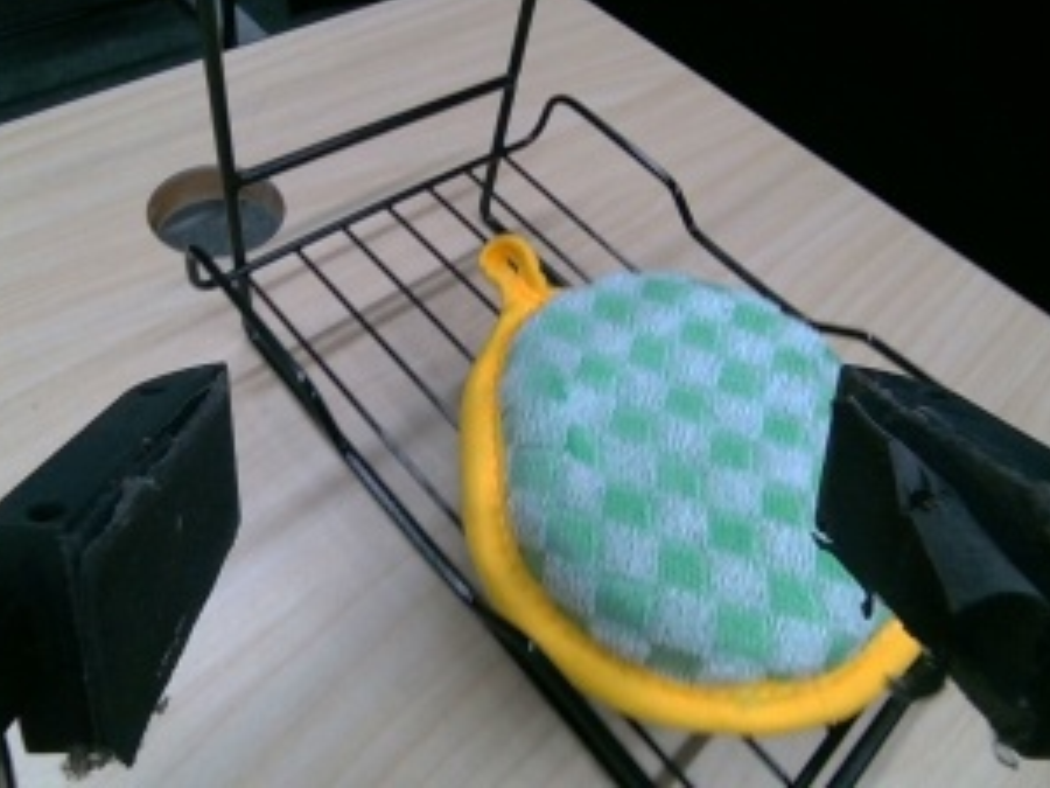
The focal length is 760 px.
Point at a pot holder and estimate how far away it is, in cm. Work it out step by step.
Position in the image: (652, 386)
Edges: (666, 723), (720, 288)
Span in the image = √((720 - 666)² + (723 - 288)²) = 438 px
Physical span ≈ 10.9 cm
Depth = focal length × physical span / span in the image = 760 × 10.9 / 438 = 18.9 cm
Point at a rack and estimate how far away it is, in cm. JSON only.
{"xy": [358, 351], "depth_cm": 25.5}
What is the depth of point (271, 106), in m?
0.322
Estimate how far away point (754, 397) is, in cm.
18.6
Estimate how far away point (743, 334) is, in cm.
19.6
